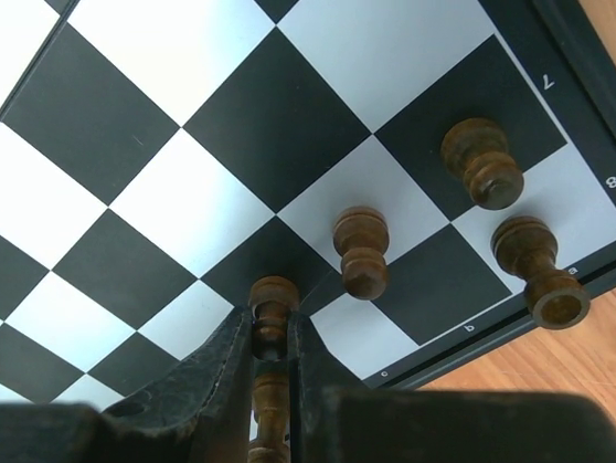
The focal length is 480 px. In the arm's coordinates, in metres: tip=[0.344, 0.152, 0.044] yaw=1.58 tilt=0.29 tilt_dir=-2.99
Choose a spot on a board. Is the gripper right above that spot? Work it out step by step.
Board: pixel (104, 166)
Spot straight below the gripper: (271, 319)
Offset right in the picture ~ -0.047 m
Offset up in the picture ~ 0.047 m
Picture right, in the arm's axes = (cos(yaw), sin(yaw)) = (cos(1.58), sin(1.58)) = (-0.009, 1.000)
Picture up, in the arm's axes = (-sin(yaw), cos(yaw)) = (-1.000, -0.009)
Move = offset right * picture right + offset up * picture up = -0.047 * (-0.009, 1.000) + 0.047 * (-1.000, -0.009) = (-0.047, -0.047) m
Target = tip + move = (0.344, 0.152) + (-0.047, -0.047) = (0.297, 0.105) m
Distance to move = sqrt((-0.047)**2 + (-0.047)**2) = 0.066 m
Lined up (within 0.02 m)? 0.066 >= 0.02, so no
